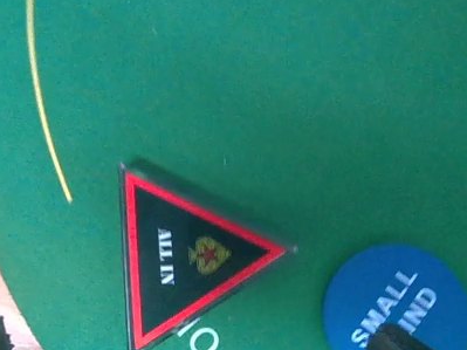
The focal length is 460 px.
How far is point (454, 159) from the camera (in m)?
0.161
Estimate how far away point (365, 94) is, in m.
0.165
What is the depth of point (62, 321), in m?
0.167
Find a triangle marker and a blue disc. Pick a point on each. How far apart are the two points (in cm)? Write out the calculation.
Triangle marker: at (192, 253), depth ≈ 16.1 cm
Blue disc: at (397, 306), depth ≈ 15.5 cm
Gap across the image ≈ 7.2 cm
Depth gap = 16.1 - 15.5 = 0.6 cm
Distance = sqrt(gap across the image^2 + depth gap^2) = sqrt(7.2^2 + 0.6^2) = 7.2 cm
